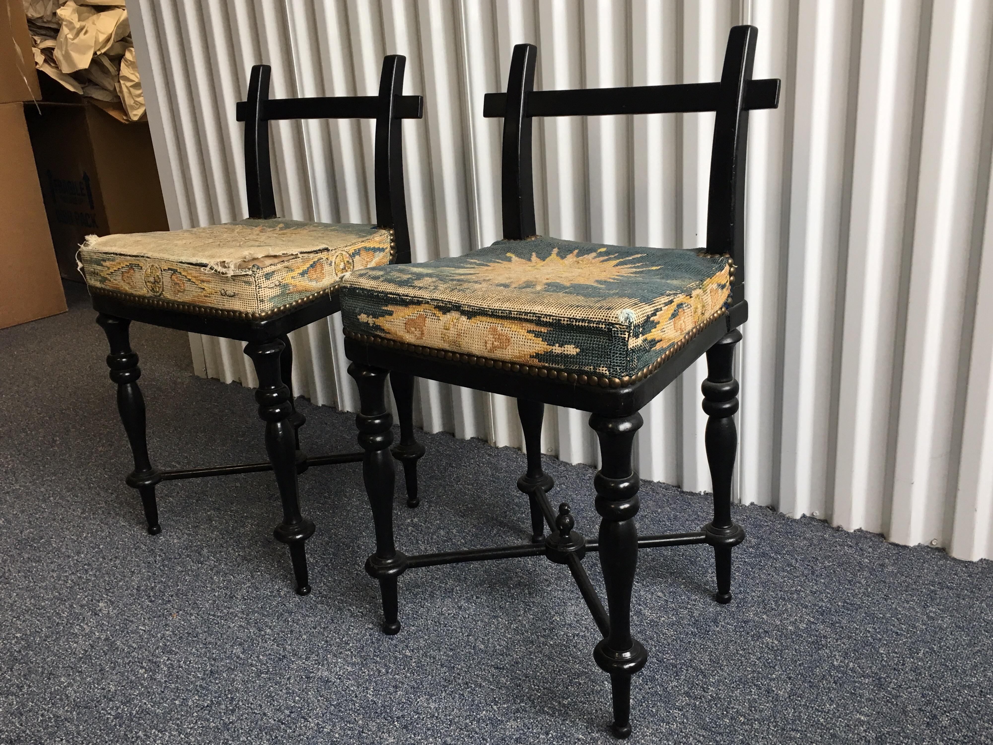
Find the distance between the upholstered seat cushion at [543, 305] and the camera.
4.8 ft
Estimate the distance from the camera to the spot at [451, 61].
7.0 ft
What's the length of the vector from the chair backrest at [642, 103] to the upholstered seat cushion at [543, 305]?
1.2 ft
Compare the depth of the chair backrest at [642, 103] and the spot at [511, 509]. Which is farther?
the spot at [511, 509]
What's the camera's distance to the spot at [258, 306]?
5.6 ft
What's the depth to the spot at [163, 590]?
6.2 ft
